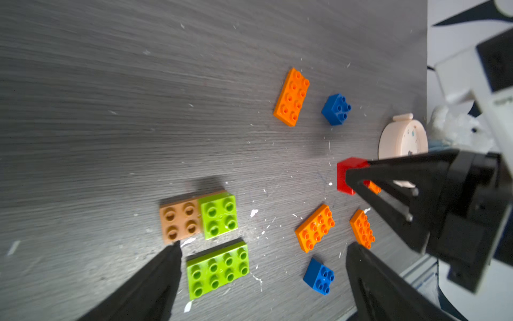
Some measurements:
Prompt: side-to-side offset of the tan square at (181,220) from fingertips
Reply in plain English.
Response: I'd say 0.074 meters to the left.

Prompt: tcp to the tan square at (181,220) along the approach axis, how far
Reply in plain English.
Response: Something like 0.060 meters.

